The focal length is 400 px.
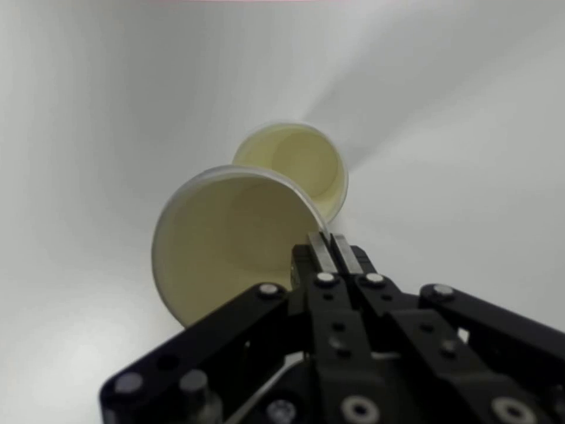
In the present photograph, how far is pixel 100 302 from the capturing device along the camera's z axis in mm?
421

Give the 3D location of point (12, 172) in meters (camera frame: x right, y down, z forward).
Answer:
(-0.287, -0.042, 0.405)

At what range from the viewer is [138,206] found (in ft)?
1.262

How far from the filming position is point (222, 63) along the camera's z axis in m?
0.337

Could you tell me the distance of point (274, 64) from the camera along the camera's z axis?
0.330 meters

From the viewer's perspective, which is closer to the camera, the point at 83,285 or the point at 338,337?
the point at 338,337

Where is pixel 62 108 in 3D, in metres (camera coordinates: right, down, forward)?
(-0.215, -0.102, 0.376)

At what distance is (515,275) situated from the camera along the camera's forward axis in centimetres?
33.3

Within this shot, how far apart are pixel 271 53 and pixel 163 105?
0.107m

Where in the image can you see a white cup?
[230, 235]

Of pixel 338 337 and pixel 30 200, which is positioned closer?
pixel 338 337

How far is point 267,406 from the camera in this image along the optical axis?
7.8 centimetres

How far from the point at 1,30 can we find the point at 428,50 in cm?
38.9

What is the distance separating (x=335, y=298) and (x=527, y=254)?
27.2 cm

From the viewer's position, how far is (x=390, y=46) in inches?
12.26

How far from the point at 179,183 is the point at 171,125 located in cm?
5.4

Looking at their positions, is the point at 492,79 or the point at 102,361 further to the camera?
the point at 102,361

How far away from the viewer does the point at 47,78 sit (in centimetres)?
37.2
